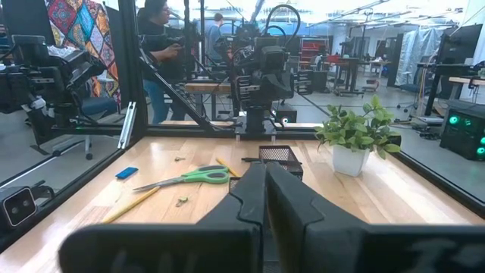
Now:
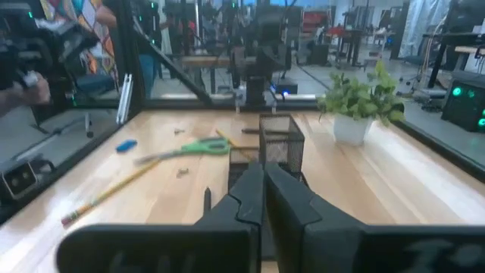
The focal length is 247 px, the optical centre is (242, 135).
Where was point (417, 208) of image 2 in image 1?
hidden
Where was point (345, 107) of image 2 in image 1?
[342, 139]
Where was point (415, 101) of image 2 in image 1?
[413, 128]
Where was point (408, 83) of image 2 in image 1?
[405, 111]
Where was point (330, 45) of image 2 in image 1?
[328, 73]
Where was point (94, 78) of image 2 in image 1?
[97, 101]
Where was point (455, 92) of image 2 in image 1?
[451, 121]
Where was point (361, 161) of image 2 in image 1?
[359, 192]
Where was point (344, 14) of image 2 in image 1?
[341, 44]
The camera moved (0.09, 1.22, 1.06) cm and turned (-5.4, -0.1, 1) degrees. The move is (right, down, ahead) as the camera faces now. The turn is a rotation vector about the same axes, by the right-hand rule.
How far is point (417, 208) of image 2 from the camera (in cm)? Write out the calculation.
Same point in image 1: hidden, so can't triangulate
Estimated depth ≈ 34.5 cm
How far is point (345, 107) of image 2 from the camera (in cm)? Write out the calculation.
Same point in image 1: (342, 139)
Lens distortion: small
Corrected for the turn = (342, 139) rotated by (5.4, 0.1, -1) degrees = (343, 114)
Shift in y = 114 − 107 = 7 px, too small to triangulate
Estimated depth ≈ 46.7 cm
